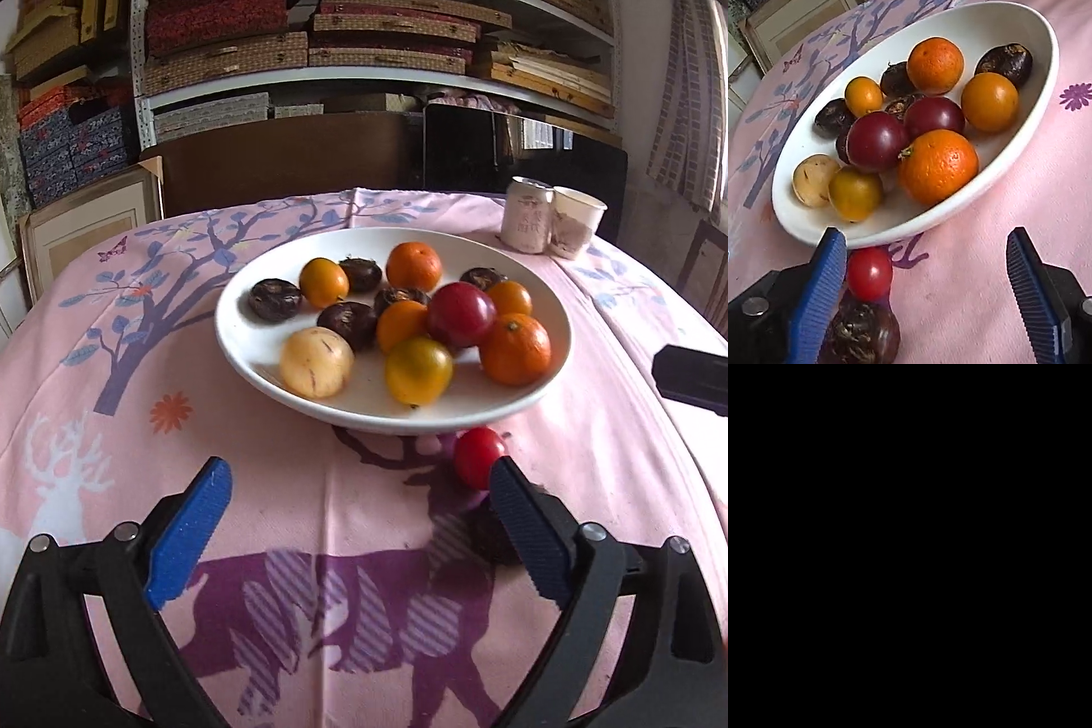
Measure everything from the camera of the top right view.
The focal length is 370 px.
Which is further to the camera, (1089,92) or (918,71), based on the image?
(918,71)

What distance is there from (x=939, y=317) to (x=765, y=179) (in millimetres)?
296

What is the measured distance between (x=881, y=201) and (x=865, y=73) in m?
0.17

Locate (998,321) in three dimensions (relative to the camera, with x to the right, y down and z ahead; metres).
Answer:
(0.042, 0.069, 0.168)

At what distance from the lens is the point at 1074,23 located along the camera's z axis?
0.26 meters

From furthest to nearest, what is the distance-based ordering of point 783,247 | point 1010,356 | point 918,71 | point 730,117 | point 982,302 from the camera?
point 730,117 → point 783,247 → point 918,71 → point 982,302 → point 1010,356

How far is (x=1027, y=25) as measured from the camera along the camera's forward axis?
0.831 feet

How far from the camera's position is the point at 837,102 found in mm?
349

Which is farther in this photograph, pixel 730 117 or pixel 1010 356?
pixel 730 117

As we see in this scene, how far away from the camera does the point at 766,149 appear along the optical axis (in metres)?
0.46

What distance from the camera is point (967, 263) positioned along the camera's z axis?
0.654 ft

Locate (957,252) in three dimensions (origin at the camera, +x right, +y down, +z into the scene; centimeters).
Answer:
(2.7, 4.0, 20.6)

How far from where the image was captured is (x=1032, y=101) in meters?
0.22

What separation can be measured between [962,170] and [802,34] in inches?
52.51

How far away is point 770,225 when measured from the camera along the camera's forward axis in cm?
33.9

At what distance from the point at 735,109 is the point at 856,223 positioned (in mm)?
1432

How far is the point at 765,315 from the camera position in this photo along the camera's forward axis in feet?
0.25

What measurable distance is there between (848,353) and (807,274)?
10.6 centimetres

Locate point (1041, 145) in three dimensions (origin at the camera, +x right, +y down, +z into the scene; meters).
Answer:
(0.080, -0.021, 0.214)

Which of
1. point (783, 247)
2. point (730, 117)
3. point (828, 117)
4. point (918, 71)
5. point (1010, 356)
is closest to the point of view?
point (1010, 356)

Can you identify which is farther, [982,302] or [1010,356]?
[982,302]

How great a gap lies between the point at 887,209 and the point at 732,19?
1.59 m

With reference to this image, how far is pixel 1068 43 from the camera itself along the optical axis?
25.3cm
